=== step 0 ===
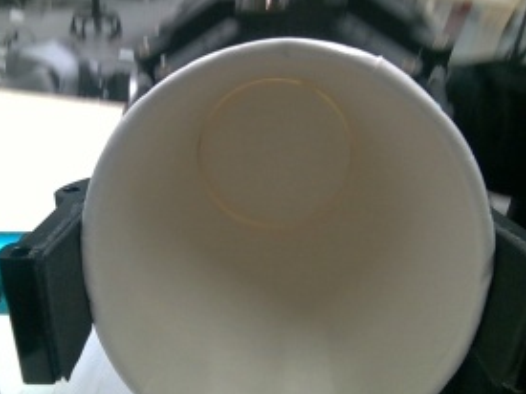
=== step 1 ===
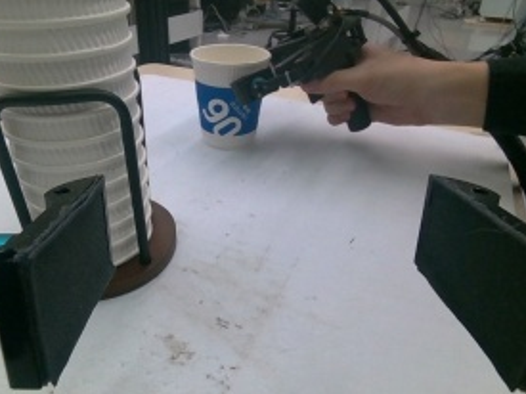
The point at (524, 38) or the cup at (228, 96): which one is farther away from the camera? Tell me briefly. The point at (524, 38), I'd say.
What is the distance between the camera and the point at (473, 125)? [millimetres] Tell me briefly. Depth: 395 mm.
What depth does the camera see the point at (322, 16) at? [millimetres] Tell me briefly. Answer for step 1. 388 mm, roughly.
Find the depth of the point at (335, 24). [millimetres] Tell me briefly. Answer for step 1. Roughly 375 mm.
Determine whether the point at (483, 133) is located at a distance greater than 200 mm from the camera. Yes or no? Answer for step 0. Yes
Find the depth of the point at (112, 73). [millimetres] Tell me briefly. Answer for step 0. Roughly 1817 mm.
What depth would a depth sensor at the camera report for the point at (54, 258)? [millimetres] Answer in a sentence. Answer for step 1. The depth is 71 mm.
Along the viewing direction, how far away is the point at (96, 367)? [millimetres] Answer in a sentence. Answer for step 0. The depth is 232 mm.
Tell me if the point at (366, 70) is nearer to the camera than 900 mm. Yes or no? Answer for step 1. Yes
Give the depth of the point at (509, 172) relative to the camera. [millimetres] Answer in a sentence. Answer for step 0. I'd say 349 mm.
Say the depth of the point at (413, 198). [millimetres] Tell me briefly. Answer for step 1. 375 mm or so.
